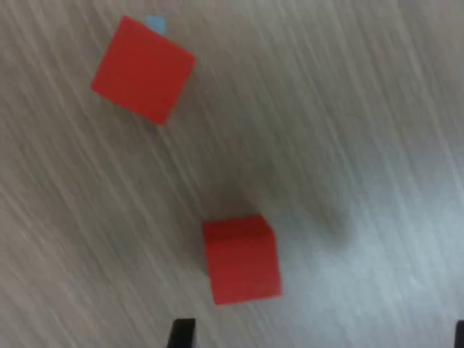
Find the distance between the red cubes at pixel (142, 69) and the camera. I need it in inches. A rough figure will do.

6 in

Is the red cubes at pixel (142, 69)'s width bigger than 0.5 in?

yes

